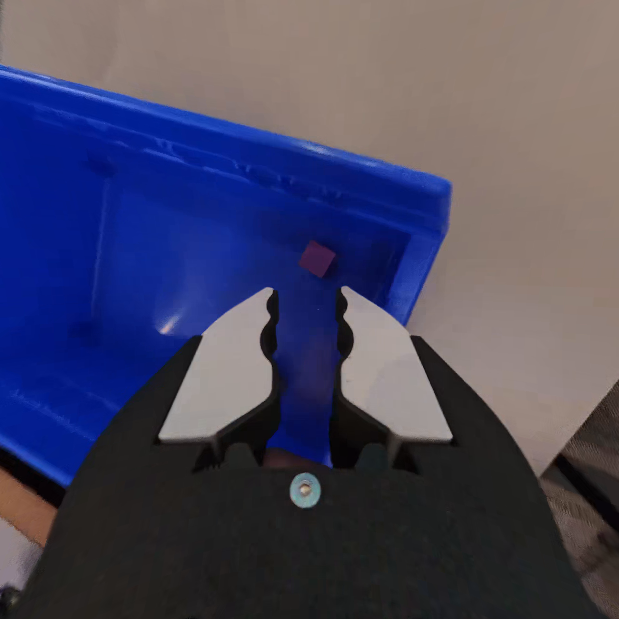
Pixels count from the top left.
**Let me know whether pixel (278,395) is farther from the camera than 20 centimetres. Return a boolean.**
False

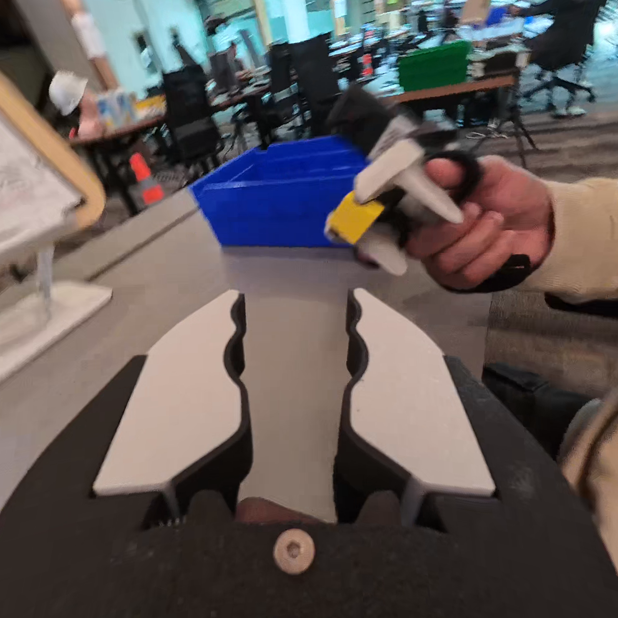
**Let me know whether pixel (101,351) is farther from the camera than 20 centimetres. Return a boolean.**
True

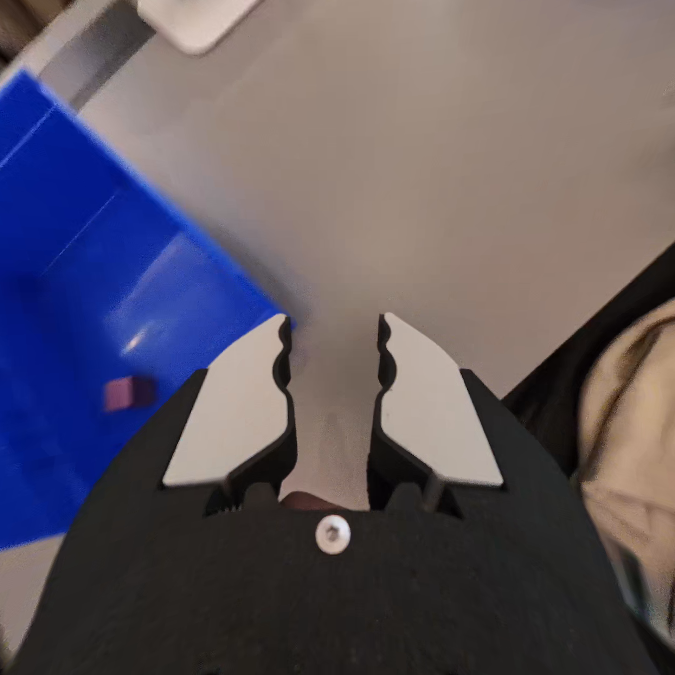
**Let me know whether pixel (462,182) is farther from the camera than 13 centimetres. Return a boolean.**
True

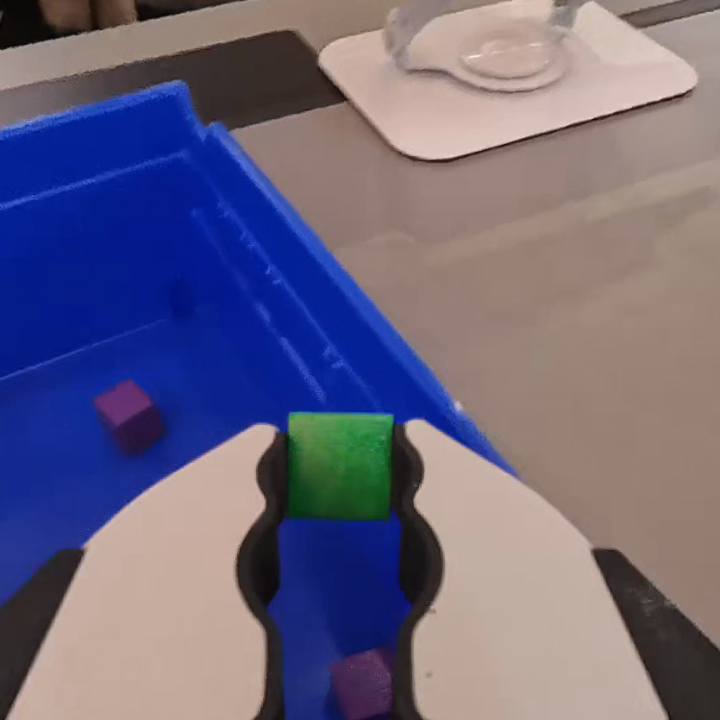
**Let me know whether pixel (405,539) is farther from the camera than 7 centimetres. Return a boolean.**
True

